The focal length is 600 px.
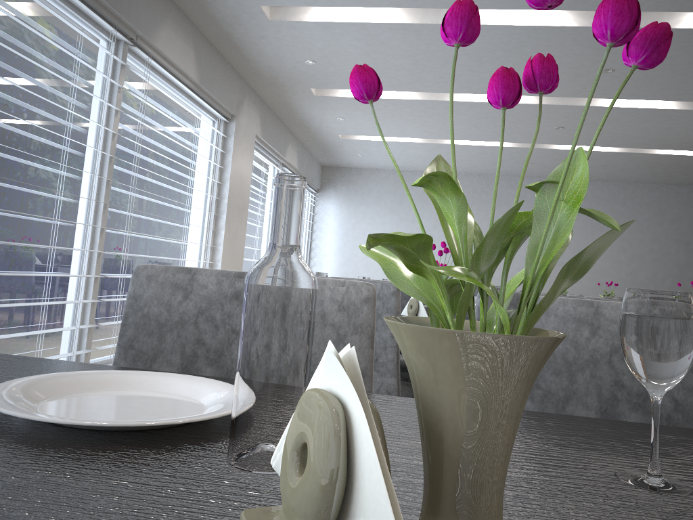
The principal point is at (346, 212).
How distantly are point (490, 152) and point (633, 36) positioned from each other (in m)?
7.71

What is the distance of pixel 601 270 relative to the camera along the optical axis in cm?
888

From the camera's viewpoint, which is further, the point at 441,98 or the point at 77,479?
the point at 441,98

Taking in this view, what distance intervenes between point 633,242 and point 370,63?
5914 millimetres

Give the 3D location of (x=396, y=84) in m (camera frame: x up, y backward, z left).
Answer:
(1.14, -5.35, -0.45)

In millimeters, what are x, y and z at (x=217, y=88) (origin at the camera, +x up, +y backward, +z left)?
(1017, -4890, 1054)

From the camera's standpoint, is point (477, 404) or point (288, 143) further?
point (288, 143)

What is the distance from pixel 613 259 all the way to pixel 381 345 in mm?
8347

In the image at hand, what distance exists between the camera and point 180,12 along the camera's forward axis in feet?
13.5

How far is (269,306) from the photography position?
15.6 inches

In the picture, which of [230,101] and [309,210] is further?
[309,210]

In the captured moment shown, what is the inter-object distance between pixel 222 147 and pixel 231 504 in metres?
5.17

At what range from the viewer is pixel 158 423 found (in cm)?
43

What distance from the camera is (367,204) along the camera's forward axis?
9462 mm

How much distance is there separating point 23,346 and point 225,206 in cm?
249

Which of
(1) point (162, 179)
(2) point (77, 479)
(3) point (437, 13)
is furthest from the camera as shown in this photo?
(1) point (162, 179)

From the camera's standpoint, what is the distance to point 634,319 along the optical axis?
44 centimetres

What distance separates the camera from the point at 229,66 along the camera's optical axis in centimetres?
512

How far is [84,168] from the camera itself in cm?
340

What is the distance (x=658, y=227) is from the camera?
29.0 feet

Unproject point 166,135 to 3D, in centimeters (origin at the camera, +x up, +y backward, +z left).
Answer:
(53, -413, 124)

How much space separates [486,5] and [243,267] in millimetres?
3834

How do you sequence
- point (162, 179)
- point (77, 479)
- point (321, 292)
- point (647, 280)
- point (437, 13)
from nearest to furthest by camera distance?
point (77, 479)
point (321, 292)
point (437, 13)
point (162, 179)
point (647, 280)
